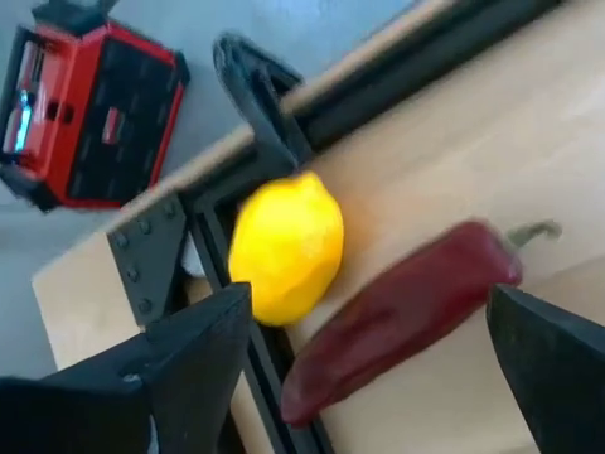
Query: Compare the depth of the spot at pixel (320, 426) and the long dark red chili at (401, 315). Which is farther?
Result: The spot at pixel (320, 426).
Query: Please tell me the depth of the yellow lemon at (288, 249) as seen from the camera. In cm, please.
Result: About 16.6 centimetres.
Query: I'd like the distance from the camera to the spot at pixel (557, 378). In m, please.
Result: About 0.074 metres.
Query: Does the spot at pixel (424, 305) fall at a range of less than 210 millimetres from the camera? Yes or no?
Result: Yes.
